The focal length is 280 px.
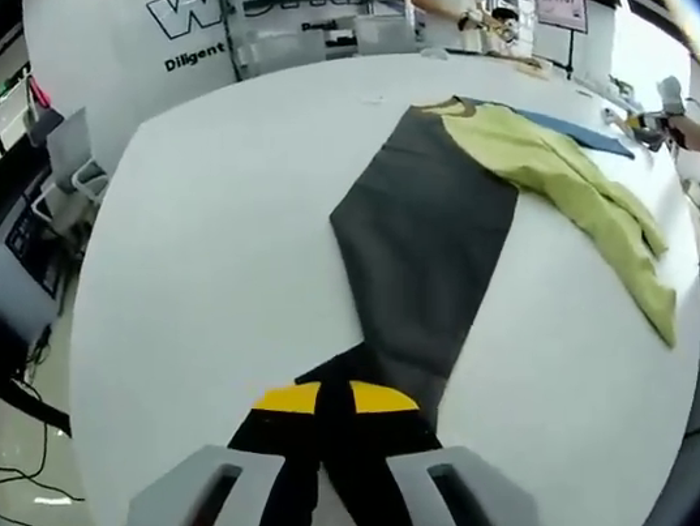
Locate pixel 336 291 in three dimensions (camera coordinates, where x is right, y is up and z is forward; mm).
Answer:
(-8, -17, 165)

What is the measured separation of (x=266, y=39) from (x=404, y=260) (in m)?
1.979

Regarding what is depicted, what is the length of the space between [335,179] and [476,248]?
0.454 ft

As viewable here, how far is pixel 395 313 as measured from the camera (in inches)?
5.95

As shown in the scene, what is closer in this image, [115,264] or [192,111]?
[115,264]

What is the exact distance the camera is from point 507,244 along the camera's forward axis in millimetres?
181

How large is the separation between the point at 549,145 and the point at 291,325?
0.385 metres

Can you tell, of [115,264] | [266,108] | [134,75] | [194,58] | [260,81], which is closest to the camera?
[115,264]

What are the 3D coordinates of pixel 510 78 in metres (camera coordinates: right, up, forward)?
(0.553, 0.613, 0.661)

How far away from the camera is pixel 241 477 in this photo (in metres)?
0.046

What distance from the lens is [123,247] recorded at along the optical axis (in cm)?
21.1

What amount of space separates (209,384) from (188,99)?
2.560 meters

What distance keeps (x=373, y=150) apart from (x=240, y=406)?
26.4 cm

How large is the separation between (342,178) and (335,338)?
15.6 cm

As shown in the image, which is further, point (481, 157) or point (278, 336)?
point (481, 157)

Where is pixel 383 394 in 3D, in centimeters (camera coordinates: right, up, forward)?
(1.3, -4.8, 9.3)

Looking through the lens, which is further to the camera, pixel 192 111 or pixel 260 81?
pixel 260 81

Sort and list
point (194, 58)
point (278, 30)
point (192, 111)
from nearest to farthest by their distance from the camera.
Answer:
point (192, 111), point (194, 58), point (278, 30)

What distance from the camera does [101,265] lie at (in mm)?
197

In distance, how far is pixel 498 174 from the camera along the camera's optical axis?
8.81 inches

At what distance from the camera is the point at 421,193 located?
220 mm

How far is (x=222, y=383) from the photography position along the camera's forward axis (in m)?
0.129

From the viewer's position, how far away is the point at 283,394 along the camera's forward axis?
0.285ft
